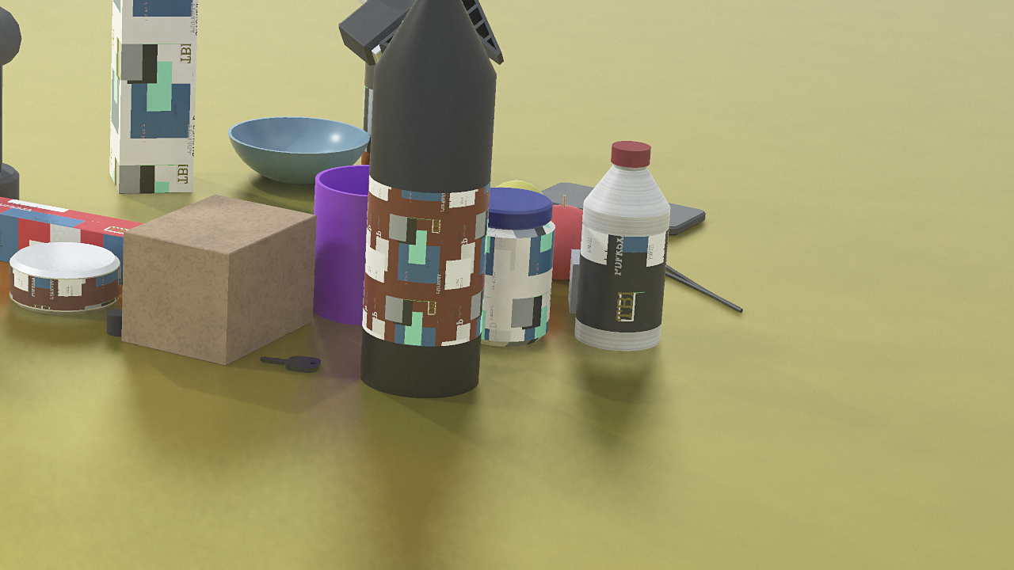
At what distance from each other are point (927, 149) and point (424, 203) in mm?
945

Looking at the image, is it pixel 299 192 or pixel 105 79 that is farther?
pixel 105 79

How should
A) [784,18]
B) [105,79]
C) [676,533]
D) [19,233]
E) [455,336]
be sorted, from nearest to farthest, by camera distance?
[676,533] < [455,336] < [19,233] < [105,79] < [784,18]

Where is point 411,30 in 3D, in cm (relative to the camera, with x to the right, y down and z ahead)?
(-6.7, -18.0, 202.6)

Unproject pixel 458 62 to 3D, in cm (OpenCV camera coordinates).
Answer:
(-3.4, -15.7, 202.0)

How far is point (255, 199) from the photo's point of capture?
2547 millimetres

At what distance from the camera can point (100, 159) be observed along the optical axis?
8.662 ft

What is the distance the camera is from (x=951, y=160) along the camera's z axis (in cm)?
281.7

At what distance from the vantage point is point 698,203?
2616mm

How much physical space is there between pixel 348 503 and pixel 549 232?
381mm

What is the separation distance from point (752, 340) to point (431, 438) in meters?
0.354

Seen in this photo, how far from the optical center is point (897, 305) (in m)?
2.360

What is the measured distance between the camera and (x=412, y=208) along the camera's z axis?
2041 mm

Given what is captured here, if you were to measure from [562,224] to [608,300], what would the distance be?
6.28 inches

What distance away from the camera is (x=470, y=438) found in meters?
2.011

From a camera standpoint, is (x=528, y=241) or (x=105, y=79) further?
(x=105, y=79)

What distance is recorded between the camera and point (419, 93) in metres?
2.016
